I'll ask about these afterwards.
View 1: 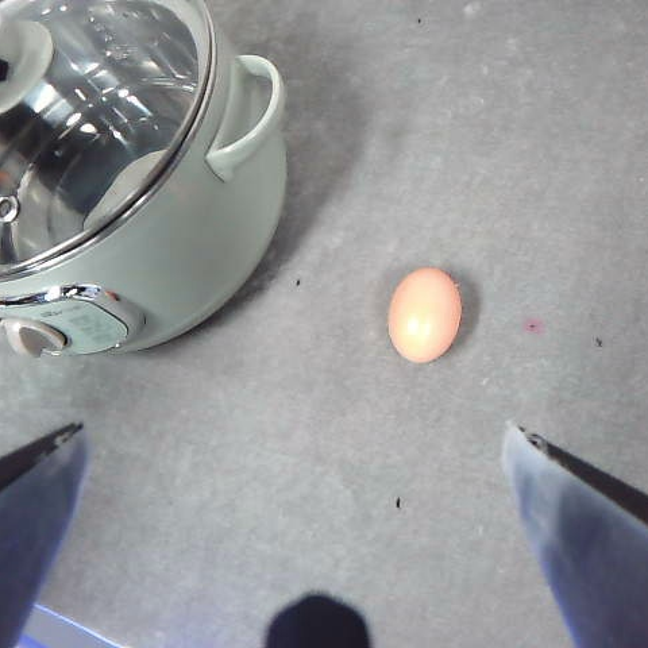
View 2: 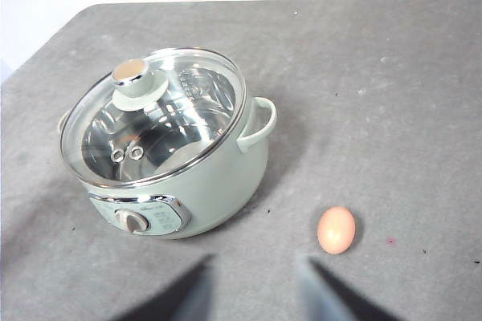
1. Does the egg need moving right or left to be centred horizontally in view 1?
left
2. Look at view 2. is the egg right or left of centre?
right
